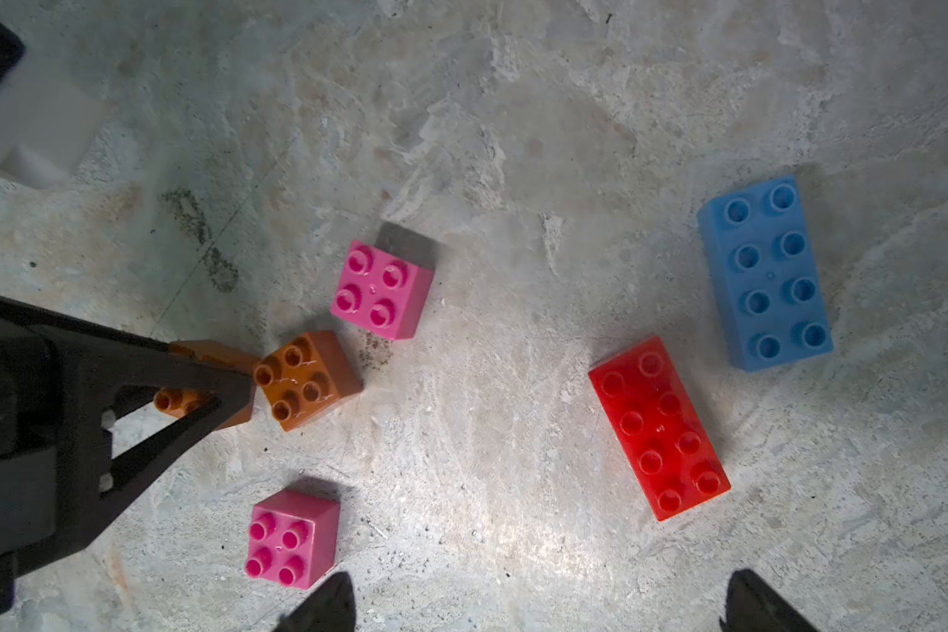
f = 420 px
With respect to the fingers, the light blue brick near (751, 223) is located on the right.
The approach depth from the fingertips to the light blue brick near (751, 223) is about 3.8 inches.
